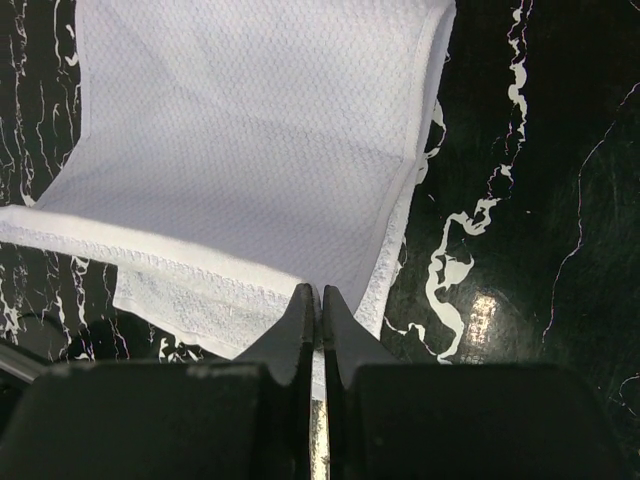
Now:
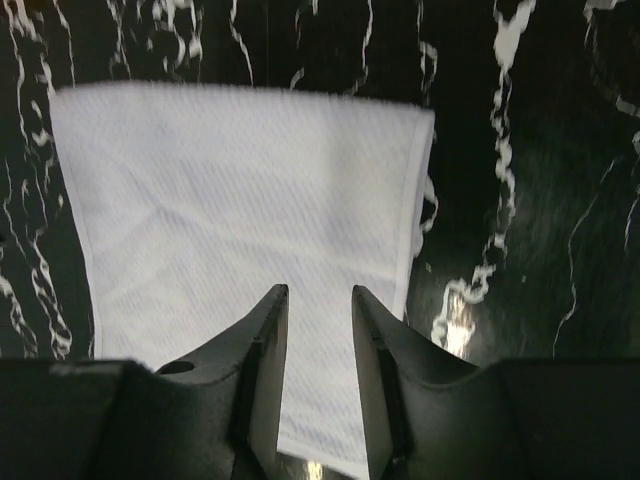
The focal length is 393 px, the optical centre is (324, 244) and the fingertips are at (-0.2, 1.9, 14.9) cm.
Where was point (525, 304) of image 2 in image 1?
[527, 239]
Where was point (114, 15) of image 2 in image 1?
out of view
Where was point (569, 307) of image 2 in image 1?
[574, 244]
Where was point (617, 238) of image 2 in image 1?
[631, 169]
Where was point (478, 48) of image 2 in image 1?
out of view
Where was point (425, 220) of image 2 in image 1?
[431, 148]
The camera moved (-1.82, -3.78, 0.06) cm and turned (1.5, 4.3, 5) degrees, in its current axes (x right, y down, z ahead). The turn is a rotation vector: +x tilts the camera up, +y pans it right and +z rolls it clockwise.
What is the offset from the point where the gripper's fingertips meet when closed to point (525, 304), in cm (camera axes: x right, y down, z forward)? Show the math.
Match in image 1: (527, 239)
Lens distortion: small
Corrected for the turn = (527, 239) rotated by (-1.5, -4.3, -5) degrees = (490, 233)
Shift in y = 233 - 304 = -71 px
Pixels from centre = 233 - 244 = -11 px
Depth = (focal length * move down - pixels from centre * move ahead) / shift = (393 * (-3.78) - (-11) * 0.06) / (-71) = (-1485.54 - (-0.66)) / (-71) = -1484.88 / (-71) = 20.9 cm
Right of the camera ~ 10.8 cm
Down from the camera ~ 3.2 cm
From the fingertips = (right, down, depth) - fingertips = (10.8, 3.2, 20.9) - (-0.2, 1.9, 14.9) = (11.0, 1.3, 6.0) cm
If I closed now, would that point be between the fingertips? no
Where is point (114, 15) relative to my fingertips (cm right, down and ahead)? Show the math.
Match in image 1: out of view, so can't triangulate
Estimated depth ~ 24.7 cm
Right of the camera ~ -13.4 cm
Down from the camera ~ -14.6 cm
From the fingertips = (right, down, depth) - fingertips = (-13.4, -14.6, 24.7) - (-0.2, 1.9, 14.9) = (-13.2, -16.5, 9.8) cm
If I closed now, would that point be between the fingertips? no
